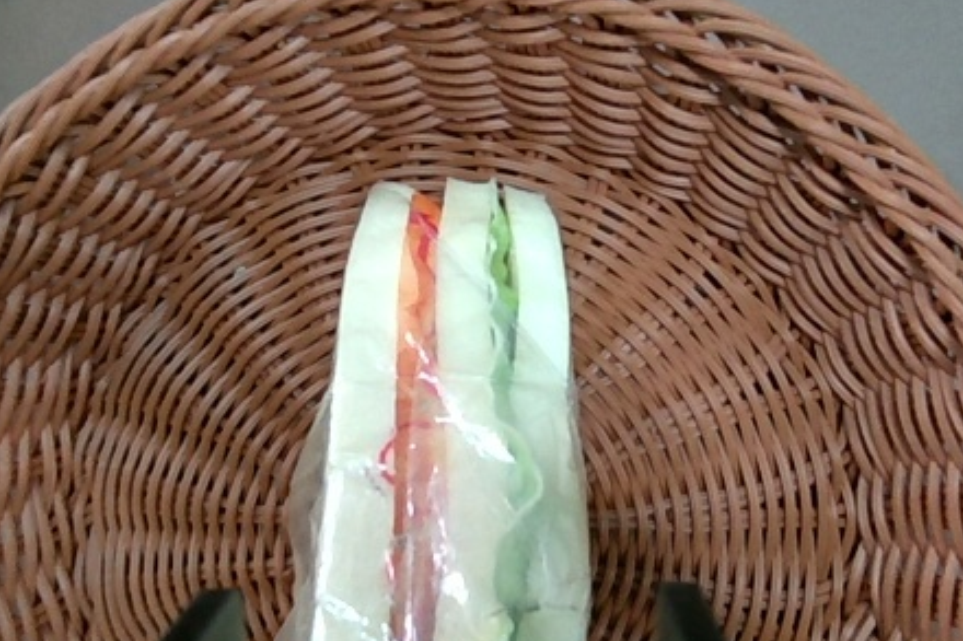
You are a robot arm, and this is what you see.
Would the hand remain short of the basket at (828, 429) following a 15 cm forward move along its axis?
Answer: no
How much should the hand move up or down, in its own frame, to line up with the basket?
Answer: up 0.7 cm
L/R offset to the basket from the tips?
Answer: right 9.9 cm
